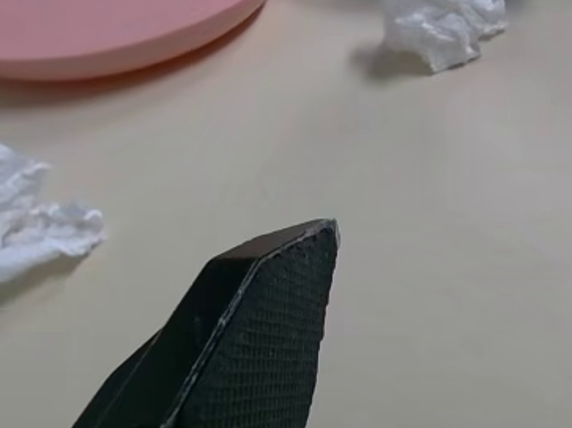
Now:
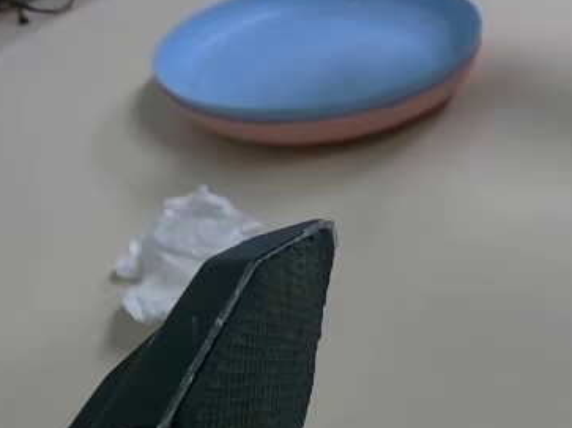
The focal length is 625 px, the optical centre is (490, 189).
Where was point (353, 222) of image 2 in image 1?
[154, 155]
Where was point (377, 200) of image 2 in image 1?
[179, 130]
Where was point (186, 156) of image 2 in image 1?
out of view
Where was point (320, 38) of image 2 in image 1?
out of view
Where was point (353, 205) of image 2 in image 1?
[153, 138]
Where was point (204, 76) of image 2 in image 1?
out of view
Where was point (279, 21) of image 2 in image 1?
out of view
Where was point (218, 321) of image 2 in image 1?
on the gripper
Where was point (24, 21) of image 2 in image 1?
out of view
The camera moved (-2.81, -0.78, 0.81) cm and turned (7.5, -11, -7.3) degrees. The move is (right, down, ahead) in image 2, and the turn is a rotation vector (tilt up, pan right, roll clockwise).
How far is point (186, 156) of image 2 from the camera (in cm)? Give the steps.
In image 1: out of view, so can't triangulate
Estimated depth ≈ 32.2 cm
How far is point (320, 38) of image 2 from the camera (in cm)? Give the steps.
In image 1: out of view, so can't triangulate
Estimated depth ≈ 41.5 cm
